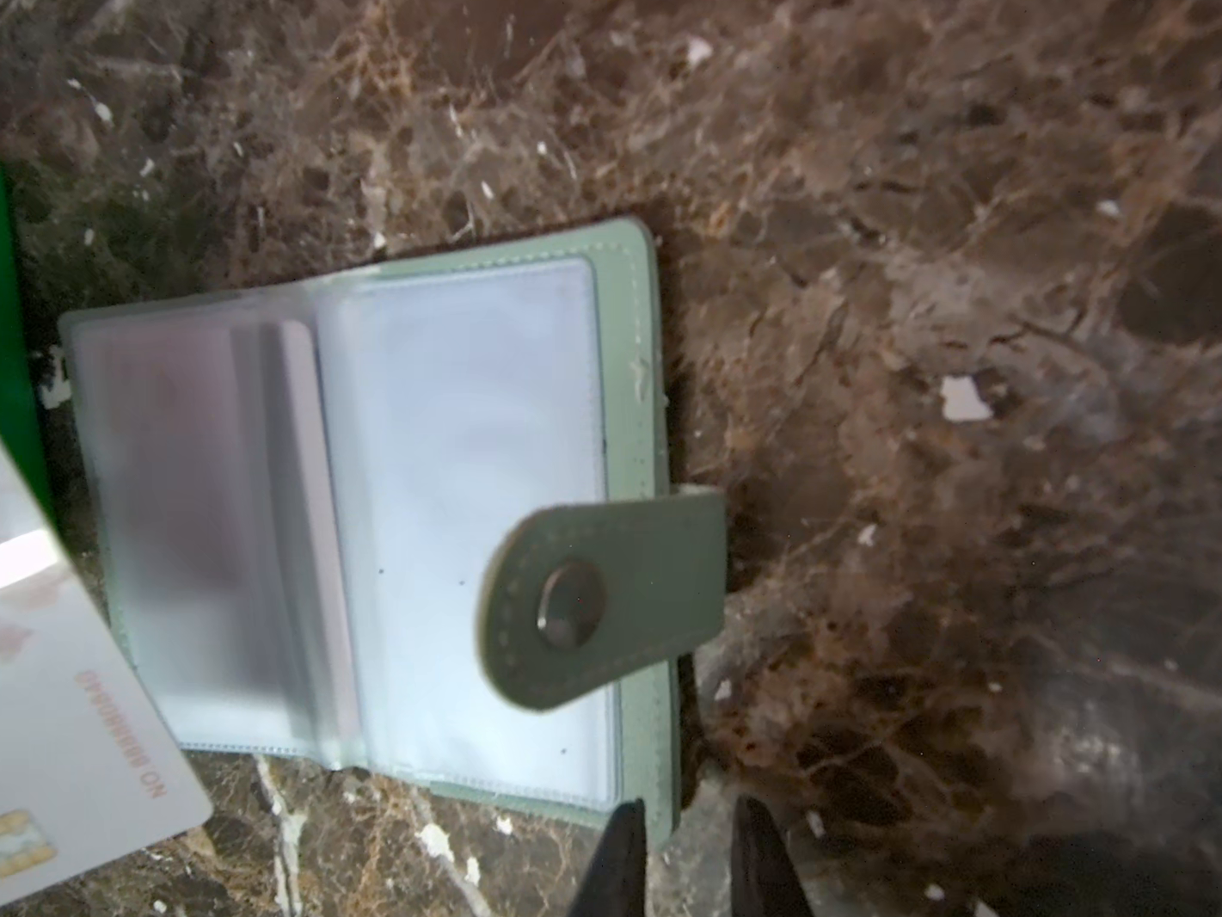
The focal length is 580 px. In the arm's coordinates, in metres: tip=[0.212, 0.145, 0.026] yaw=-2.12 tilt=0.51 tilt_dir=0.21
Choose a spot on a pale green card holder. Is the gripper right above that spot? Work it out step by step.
Pale green card holder: pixel (222, 420)
Spot straight below the gripper: (709, 776)
Gap right in the image ≈ -0.106 m
Gap up in the image ≈ 0.064 m
Image right, in the arm's axes = (cos(yaw), sin(yaw)) = (cos(-2.12), sin(-2.12)) = (-0.522, -0.853)
Image up, in the arm's axes = (-sin(yaw), cos(yaw)) = (0.853, -0.522)
Move = gap right * image right + gap up * image up = -0.106 * (-0.522, -0.853) + 0.064 * (0.853, -0.522) = (0.110, 0.057) m
Goal = tip + move = (0.212, 0.145) + (0.110, 0.057) = (0.322, 0.202) m
Distance to move = sqrt(0.110^2 + 0.057^2) = 0.124 m
Lined up (within 0.02 m)? 0.124 >= 0.02, so no
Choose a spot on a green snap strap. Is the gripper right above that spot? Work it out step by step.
Green snap strap: pixel (606, 577)
Spot straight below the gripper: (709, 776)
Gap right in the image ≈ 0.000 m
Gap up in the image ≈ 0.044 m
Image right, in the arm's axes = (cos(yaw), sin(yaw)) = (cos(-2.12), sin(-2.12)) = (-0.522, -0.853)
Image up, in the arm's axes = (-sin(yaw), cos(yaw)) = (0.853, -0.522)
Move = gap right * image right + gap up * image up = 0.000 * (-0.522, -0.853) + 0.044 * (0.853, -0.522) = (0.038, -0.023) m
Goal = tip + move = (0.212, 0.145) + (0.038, -0.023) = (0.250, 0.122) m
Distance to move = sqrt(0.038^2 + (-0.023)^2) = 0.044 m
Lined up (within 0.02 m)? 0.044 >= 0.02, so no
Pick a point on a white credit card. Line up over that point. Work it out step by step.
White credit card: pixel (27, 774)
Spot straight below the gripper: (709, 776)
Gap right in the image ≈ -0.106 m
Gap up in the image ≈ 0.007 m
Image right, in the arm's axes = (cos(yaw), sin(yaw)) = (cos(-2.12), sin(-2.12)) = (-0.522, -0.853)
Image up, in the arm's axes = (-sin(yaw), cos(yaw)) = (0.853, -0.522)
Move = gap right * image right + gap up * image up = -0.106 * (-0.522, -0.853) + 0.007 * (0.853, -0.522) = (0.061, 0.087) m
Goal = tip + move = (0.212, 0.145) + (0.061, 0.087) = (0.273, 0.232) m
Distance to move = sqrt(0.061^2 + 0.087^2) = 0.106 m
Lined up before the move (within 0.02 m)? 0.106 >= 0.02, so no
